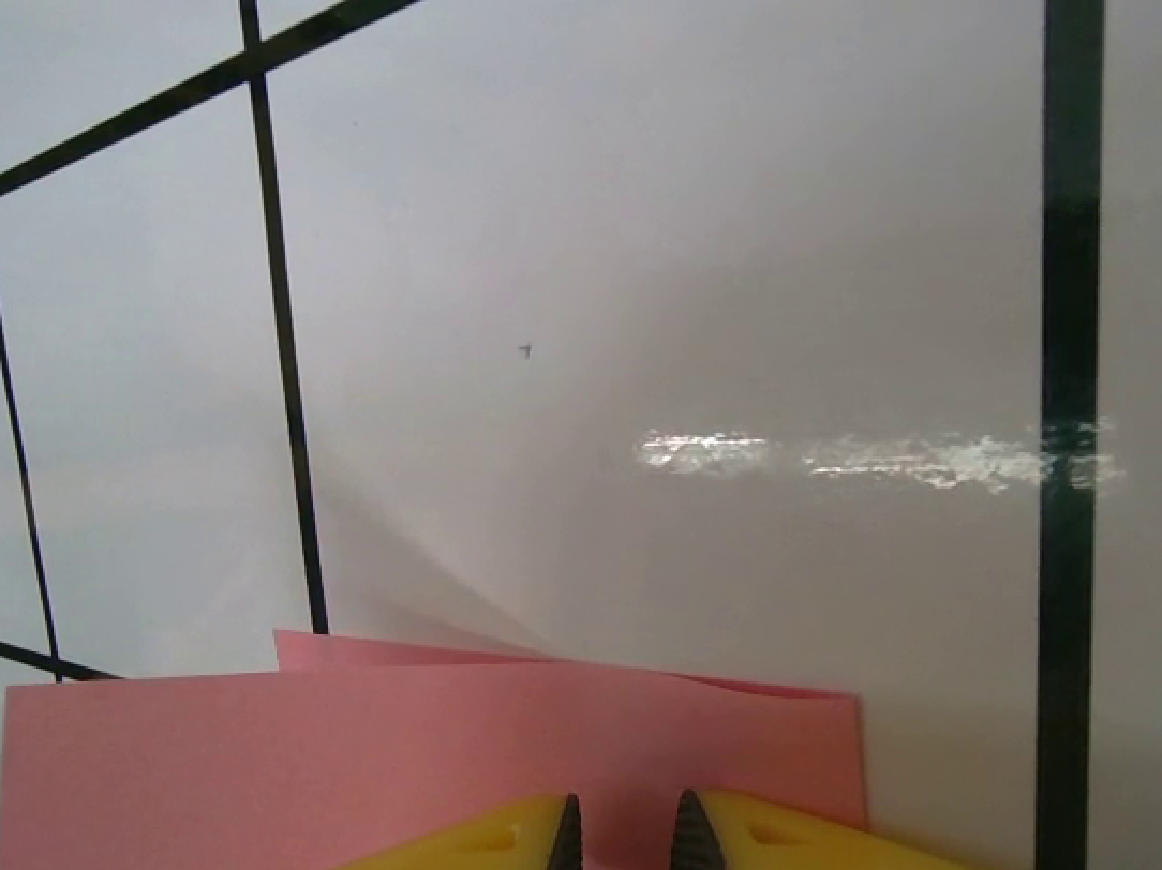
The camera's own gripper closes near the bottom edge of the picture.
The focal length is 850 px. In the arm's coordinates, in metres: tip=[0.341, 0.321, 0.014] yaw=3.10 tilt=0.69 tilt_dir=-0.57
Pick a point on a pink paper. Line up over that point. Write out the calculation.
Pink paper: at (299, 802)
Spot straight below the gripper: (651, 825)
Offset right in the image ~ -0.064 m
Offset up in the image ~ -0.013 m (measured in the arm's xy plane; from this camera angle, the point appears above the landing spot)
Image right, in the arm's axes = (cos(yaw), sin(yaw)) = (cos(3.10), sin(3.10)) = (-0.999, 0.042)
Image up, in the arm's axes = (-sin(yaw), cos(yaw)) = (-0.042, -0.999)
Move = offset right * image right + offset up * image up = -0.064 * (-0.999, 0.042) + (-0.013) * (-0.042, -0.999) = (0.064, 0.010) m
Goal = tip + move = (0.341, 0.321) + (0.064, 0.010) = (0.405, 0.331) m
Length of the move = sqrt(0.064**2 + 0.010**2) = 0.065 m
Lined up to begin with (within 0.02 m)? 0.065 >= 0.02, so no
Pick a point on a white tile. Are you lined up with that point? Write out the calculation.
White tile: at (745, 215)
Spot straight below the gripper: (651, 825)
Offset right in the image ~ 0.013 m
Offset up in the image ~ 0.064 m
Image right, in the arm's axes = (cos(yaw), sin(yaw)) = (cos(3.10), sin(3.10)) = (-0.999, 0.042)
Image up, in the arm's axes = (-sin(yaw), cos(yaw)) = (-0.042, -0.999)
Move = offset right * image right + offset up * image up = 0.013 * (-0.999, 0.042) + 0.064 * (-0.042, -0.999) = (-0.016, -0.063) m
Goal = tip + move = (0.341, 0.321) + (-0.016, -0.063) = (0.325, 0.258) m
Length of the move = sqrt((-0.016)**2 + (-0.063)**2) = 0.065 m
Lined up (within 0.02 m)? 0.065 >= 0.02, so no
